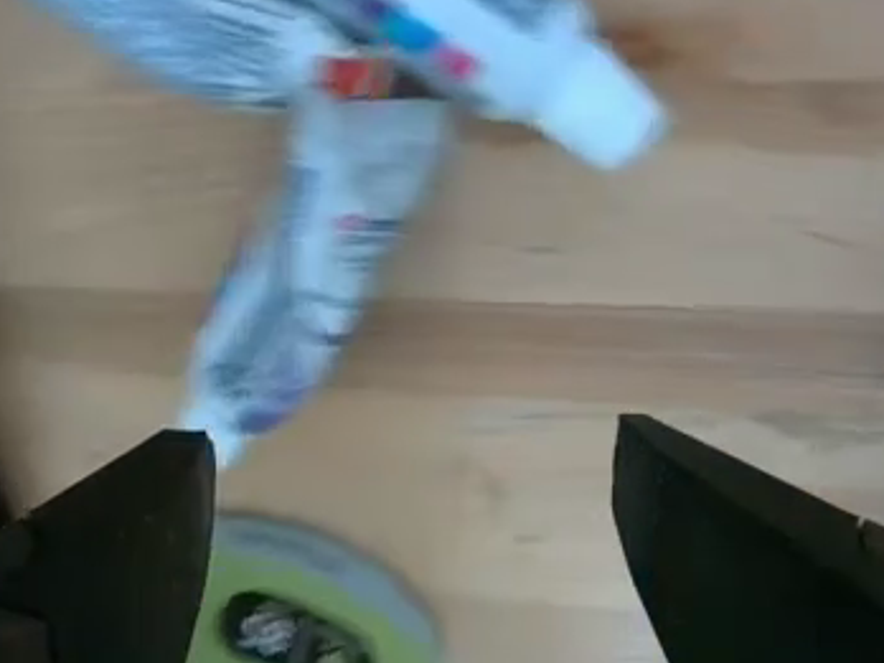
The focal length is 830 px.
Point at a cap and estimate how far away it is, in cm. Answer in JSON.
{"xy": [600, 115], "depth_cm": 14.2}
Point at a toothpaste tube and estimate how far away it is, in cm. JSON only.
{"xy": [364, 143], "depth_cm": 15.7}
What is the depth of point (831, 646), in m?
0.07
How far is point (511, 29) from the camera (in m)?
0.14
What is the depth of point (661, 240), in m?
0.17
